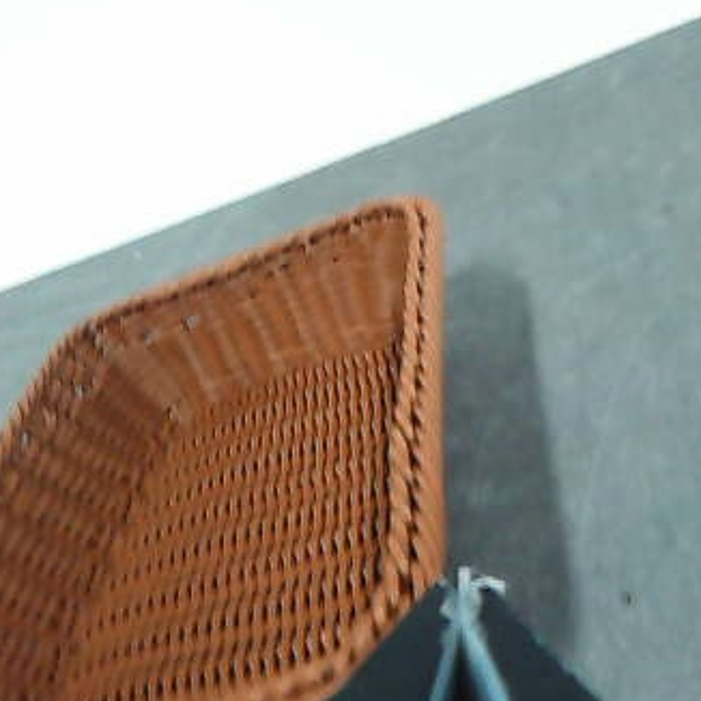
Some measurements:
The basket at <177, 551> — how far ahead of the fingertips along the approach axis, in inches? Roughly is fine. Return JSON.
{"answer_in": 9}
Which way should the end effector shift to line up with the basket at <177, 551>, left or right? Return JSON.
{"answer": "left"}
